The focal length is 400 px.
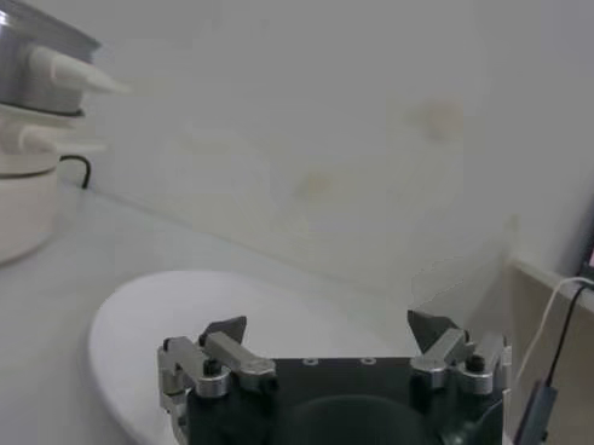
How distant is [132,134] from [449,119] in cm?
53.2

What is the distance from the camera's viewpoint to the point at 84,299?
1.237 ft

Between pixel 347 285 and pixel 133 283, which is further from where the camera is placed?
pixel 347 285

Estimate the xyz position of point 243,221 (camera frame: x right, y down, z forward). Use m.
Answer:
(-0.091, -0.001, 0.693)

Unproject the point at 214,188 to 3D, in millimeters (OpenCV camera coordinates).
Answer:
(-139, -58, 683)

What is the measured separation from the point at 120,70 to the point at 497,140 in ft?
2.11

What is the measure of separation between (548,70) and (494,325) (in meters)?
0.47

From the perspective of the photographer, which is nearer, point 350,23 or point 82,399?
point 82,399

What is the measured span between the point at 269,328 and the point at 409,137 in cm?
41.8

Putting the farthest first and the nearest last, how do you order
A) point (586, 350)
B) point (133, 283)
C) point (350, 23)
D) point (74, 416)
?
point (350, 23)
point (586, 350)
point (133, 283)
point (74, 416)

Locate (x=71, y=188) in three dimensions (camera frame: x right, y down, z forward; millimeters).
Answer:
(-371, -57, 669)

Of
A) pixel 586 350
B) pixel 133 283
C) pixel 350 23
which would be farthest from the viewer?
pixel 350 23

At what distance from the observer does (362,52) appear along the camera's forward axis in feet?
2.14

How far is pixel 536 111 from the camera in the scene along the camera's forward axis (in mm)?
676

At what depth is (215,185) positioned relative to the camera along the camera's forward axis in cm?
68.3

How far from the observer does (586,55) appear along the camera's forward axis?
664 mm

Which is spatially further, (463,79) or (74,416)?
(463,79)

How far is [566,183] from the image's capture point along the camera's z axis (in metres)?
0.70

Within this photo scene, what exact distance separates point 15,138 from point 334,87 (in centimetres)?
47.2

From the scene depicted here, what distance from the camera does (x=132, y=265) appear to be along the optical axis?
18.83 inches

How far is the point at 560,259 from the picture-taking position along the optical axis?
0.72 m

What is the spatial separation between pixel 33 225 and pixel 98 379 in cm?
21.2

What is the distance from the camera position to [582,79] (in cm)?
67.0
